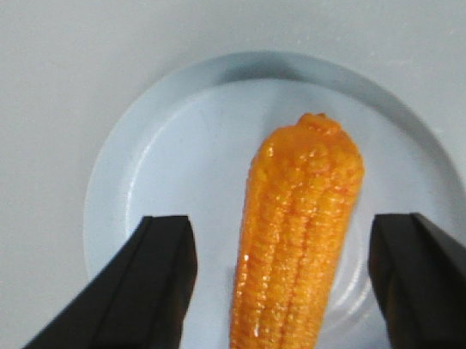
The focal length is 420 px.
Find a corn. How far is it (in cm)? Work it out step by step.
Position in the image: (307, 169)
Endpoints: (243, 221), (339, 249)
Size in the image = sqrt((339 - 243)^2 + (249 - 221)^2) = 100 px
True size: about 3.8 cm
Depth = focal length * true size / size in the image = 420 * 3.8 / 100 = 16.0 cm
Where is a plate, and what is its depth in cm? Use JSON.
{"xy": [176, 156], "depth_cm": 21.6}
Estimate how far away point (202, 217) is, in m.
0.217
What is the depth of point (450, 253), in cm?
8.9
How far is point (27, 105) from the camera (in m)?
0.233
